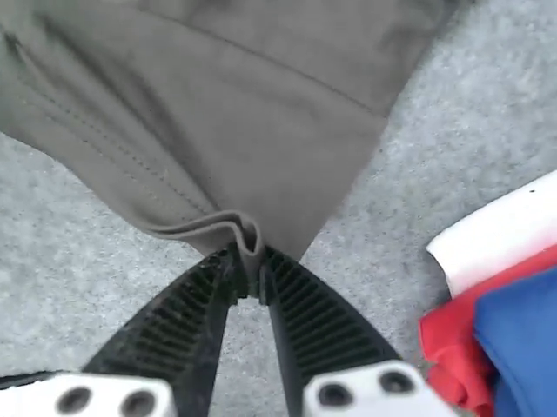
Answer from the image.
1. what's the real distance point (520, 22) to point (274, 191)
Use a full sentence.
In the real scene, point (520, 22) and point (274, 191) are separated by 11.2 centimetres, point to point.
2. point (520, 22) vs point (47, 206), which is further away
Use a full sentence.
Of point (520, 22) and point (47, 206), the more remote from the camera is point (47, 206).
3. Give me the direct distance from point (440, 297) to point (60, 228). Use a full sentence.
The 3D distance between point (440, 297) and point (60, 228) comes to 18.3 centimetres.
4. How much distance lies between point (463, 125) and point (74, 313), point to point? Use a full sentence.
The straight-line distance between point (463, 125) and point (74, 313) is 20.1 centimetres.
